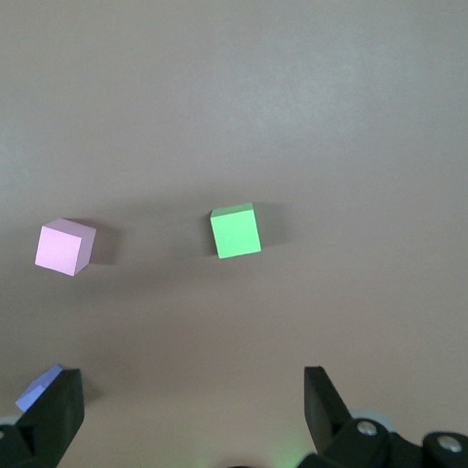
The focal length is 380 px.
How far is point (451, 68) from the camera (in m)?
0.513
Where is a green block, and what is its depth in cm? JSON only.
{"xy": [235, 233], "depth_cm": 52.2}
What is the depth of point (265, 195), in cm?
56.7
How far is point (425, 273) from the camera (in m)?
0.583
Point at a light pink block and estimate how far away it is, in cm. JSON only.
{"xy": [66, 241], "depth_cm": 53.1}
